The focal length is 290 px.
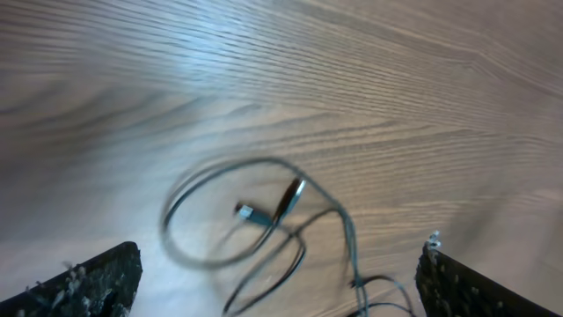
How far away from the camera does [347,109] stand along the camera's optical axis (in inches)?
12.22

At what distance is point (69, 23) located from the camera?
0.182m

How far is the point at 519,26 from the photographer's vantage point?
404mm

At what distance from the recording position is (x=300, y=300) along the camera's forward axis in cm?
38.4

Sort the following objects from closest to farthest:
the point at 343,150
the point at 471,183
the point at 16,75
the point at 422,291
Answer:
the point at 422,291 → the point at 16,75 → the point at 343,150 → the point at 471,183

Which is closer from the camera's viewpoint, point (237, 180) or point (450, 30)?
point (237, 180)

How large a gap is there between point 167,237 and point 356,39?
264mm

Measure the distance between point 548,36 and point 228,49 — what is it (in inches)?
20.54

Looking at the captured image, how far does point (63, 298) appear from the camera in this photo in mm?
63

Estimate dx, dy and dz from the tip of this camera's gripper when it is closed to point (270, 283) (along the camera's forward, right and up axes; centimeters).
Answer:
(25.0, -1.4, -11.6)

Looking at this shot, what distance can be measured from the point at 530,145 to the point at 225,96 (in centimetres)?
61.6

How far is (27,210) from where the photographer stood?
0.205 m

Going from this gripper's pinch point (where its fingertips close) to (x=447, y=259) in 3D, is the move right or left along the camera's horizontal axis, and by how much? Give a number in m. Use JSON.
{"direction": "right", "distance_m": 0.049}

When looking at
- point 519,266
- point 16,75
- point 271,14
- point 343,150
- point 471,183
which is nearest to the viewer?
point 16,75

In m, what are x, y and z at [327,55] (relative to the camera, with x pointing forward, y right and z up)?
(0.277, 0.044, 0.100)

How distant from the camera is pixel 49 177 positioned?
204 millimetres

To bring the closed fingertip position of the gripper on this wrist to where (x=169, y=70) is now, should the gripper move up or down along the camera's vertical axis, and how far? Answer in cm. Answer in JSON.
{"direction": "up", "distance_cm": 10.1}

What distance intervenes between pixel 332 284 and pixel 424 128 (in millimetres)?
252

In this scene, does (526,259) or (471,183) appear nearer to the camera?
(471,183)

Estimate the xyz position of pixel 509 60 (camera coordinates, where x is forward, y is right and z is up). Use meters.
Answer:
(0.421, 0.339, 0.148)

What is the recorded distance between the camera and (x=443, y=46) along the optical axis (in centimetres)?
34.7

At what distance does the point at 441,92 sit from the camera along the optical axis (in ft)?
1.226

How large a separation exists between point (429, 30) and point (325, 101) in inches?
6.22

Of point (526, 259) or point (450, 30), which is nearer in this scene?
point (450, 30)

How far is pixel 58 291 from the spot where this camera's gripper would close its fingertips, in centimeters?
5.9

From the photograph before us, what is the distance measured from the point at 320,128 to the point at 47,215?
24.6 centimetres

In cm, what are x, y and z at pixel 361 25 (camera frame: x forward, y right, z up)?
(28.3, 7.8, 13.3)
